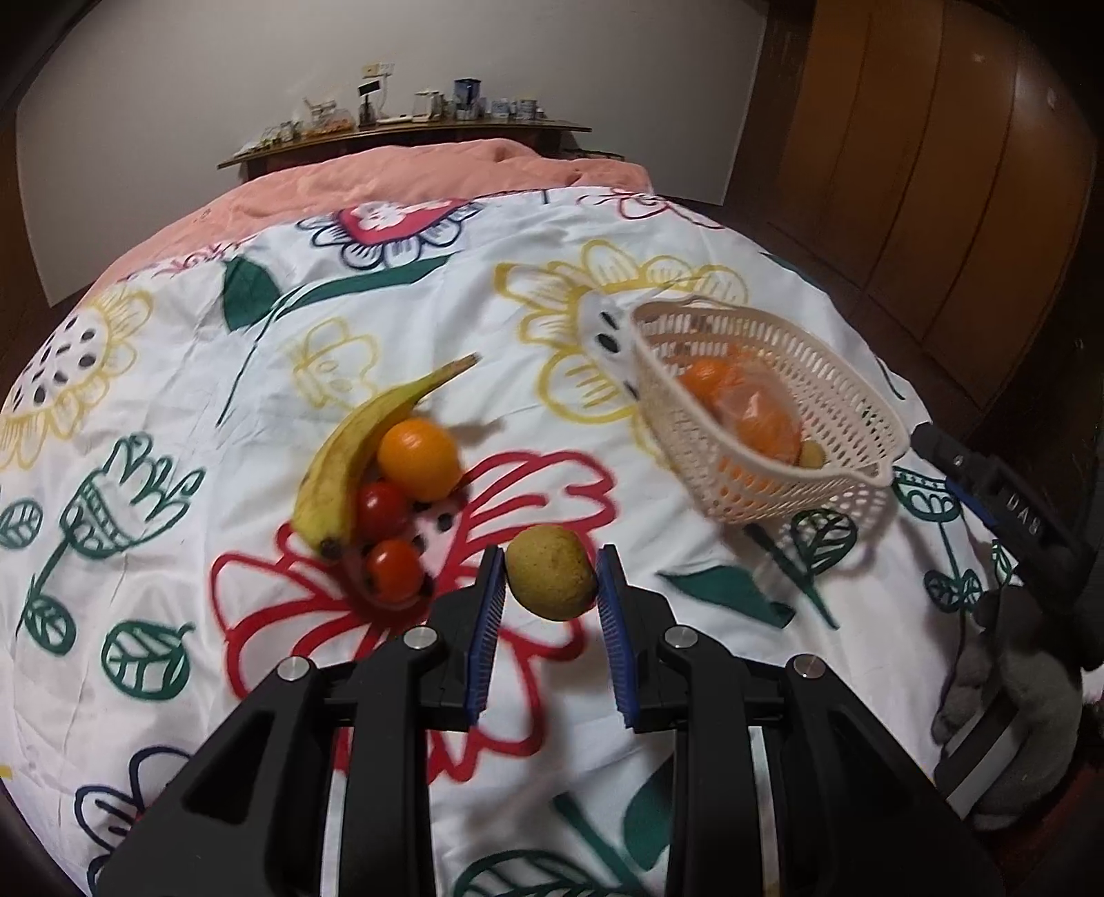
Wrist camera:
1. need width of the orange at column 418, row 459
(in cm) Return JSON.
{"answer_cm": 4.4}
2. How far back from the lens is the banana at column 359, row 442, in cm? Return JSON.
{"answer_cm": 19.7}
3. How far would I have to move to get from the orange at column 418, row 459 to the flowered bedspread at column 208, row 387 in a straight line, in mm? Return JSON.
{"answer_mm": 217}
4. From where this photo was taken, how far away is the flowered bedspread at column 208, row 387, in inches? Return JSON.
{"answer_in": 9.8}
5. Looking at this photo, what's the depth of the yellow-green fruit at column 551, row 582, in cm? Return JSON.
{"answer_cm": 11.0}
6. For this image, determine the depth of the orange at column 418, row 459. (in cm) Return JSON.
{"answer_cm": 19.5}
